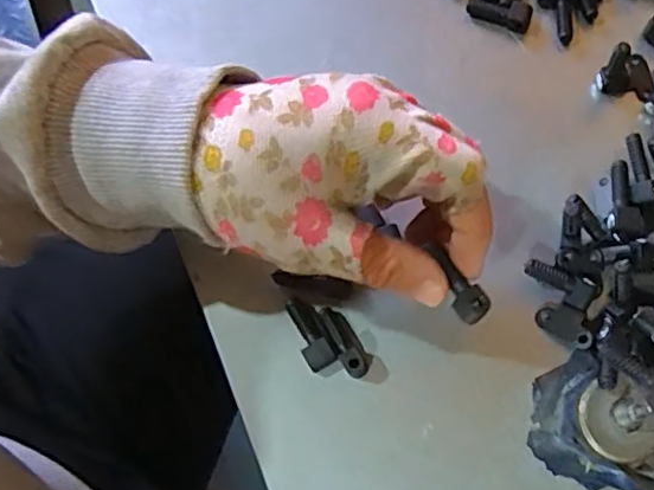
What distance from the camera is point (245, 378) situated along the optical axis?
0.32 metres

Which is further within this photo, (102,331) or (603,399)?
(102,331)

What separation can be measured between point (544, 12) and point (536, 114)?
0.202 ft

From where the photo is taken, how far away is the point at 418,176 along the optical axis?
22.6 cm

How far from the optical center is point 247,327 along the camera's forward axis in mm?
326

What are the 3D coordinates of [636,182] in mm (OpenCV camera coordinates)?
(152, -31, 306)

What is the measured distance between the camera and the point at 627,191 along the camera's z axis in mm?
306

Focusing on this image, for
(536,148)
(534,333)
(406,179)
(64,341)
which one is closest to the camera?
(406,179)

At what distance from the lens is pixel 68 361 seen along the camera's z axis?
1.595 ft

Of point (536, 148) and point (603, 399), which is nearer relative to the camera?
point (603, 399)

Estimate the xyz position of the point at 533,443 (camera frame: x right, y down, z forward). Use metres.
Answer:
(0.093, 0.090, 0.283)

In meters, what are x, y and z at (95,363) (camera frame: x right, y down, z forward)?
(-0.151, 0.082, 0.484)

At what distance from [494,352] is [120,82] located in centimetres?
18.8

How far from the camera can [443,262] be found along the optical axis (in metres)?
0.25

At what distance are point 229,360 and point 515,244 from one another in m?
0.15

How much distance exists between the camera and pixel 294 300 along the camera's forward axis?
0.32 m

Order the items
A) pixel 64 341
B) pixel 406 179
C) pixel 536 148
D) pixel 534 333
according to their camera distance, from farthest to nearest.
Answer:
pixel 64 341, pixel 536 148, pixel 534 333, pixel 406 179

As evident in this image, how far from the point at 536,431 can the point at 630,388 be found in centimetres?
4.7

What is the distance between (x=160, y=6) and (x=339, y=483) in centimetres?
27.2

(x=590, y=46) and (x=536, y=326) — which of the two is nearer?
(x=536, y=326)

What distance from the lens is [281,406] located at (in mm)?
309

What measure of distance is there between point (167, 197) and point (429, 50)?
183 millimetres

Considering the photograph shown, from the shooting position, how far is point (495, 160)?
1.103ft
